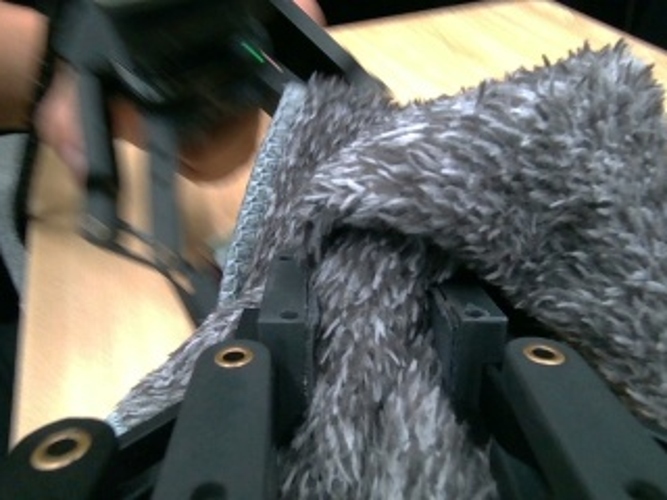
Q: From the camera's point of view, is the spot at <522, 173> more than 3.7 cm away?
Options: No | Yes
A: Yes
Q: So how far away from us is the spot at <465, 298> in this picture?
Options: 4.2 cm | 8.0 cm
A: 8.0 cm
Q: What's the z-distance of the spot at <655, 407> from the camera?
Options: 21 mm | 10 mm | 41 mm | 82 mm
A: 82 mm
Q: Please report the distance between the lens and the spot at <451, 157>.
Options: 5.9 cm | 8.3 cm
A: 8.3 cm
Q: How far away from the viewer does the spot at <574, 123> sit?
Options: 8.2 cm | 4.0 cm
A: 8.2 cm
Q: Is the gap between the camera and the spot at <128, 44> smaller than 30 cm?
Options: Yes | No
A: Yes
